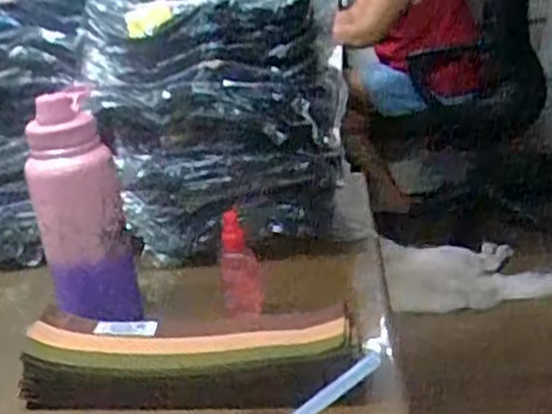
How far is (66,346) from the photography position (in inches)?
26.97

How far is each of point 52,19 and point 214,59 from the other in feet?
0.770

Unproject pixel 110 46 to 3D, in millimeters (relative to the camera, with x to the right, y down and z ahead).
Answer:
(-197, -191, 868)

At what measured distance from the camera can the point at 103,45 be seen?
87.3cm

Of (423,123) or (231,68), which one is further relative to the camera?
(423,123)

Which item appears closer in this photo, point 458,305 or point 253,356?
point 253,356

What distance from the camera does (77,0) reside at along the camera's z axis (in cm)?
92.3

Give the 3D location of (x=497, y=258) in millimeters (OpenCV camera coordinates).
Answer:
(719, 166, 2442)

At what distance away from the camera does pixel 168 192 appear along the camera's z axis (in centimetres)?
90.8

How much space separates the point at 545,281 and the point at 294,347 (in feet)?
6.344

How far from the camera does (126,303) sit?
0.790m

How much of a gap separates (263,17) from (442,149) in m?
2.124

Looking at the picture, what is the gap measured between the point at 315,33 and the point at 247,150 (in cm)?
16.0

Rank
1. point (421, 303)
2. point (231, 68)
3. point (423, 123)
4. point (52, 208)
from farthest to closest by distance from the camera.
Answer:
point (423, 123), point (421, 303), point (231, 68), point (52, 208)

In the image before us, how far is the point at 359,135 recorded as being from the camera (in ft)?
8.086

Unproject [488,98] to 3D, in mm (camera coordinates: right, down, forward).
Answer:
(735, -375, 2596)

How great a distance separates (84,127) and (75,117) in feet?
0.050

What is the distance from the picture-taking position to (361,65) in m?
2.065

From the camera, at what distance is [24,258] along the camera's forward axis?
1.019 m

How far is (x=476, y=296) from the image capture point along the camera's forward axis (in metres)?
2.281

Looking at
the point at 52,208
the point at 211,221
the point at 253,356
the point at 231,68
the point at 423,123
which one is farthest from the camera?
the point at 423,123

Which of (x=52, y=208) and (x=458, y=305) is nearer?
(x=52, y=208)

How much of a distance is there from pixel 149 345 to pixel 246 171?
27.2cm
